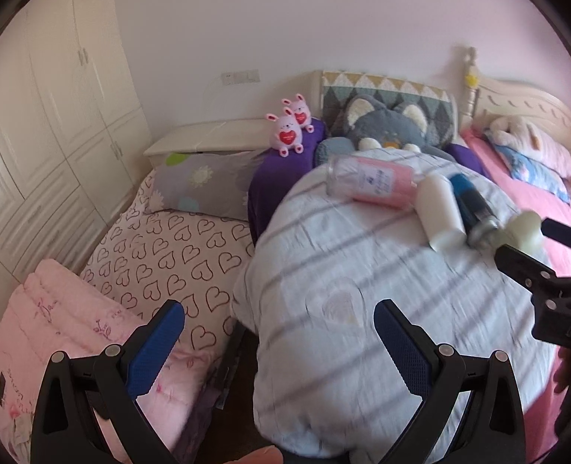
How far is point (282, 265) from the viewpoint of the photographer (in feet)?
0.92

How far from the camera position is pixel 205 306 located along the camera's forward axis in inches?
28.00

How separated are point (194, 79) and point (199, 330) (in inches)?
58.99

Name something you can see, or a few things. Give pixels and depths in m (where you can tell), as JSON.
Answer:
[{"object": "grey plush cat", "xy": [387, 125], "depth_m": 0.817}, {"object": "folded pink quilt", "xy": [59, 326]}, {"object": "cream cup", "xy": [523, 229]}, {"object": "heart-print sheet", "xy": [170, 259], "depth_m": 0.864}]

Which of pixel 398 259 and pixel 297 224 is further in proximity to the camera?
pixel 297 224

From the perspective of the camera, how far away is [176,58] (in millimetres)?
1098

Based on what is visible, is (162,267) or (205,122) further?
(205,122)

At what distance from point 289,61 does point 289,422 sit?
1.43 m

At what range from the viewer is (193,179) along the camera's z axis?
1.01 meters

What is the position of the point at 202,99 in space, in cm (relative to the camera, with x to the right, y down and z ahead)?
(-56.8, -91.8, 132.3)

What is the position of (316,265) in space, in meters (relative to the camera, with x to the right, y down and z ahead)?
(0.037, 0.040, 0.274)

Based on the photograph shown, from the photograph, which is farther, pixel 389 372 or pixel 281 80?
pixel 281 80

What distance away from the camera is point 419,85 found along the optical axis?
83.1cm

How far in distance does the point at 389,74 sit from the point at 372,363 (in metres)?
1.29

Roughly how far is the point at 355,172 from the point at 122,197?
6.024ft

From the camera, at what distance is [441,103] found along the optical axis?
2.585ft

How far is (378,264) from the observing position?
0.876 ft

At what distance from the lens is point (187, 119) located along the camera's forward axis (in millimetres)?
1468
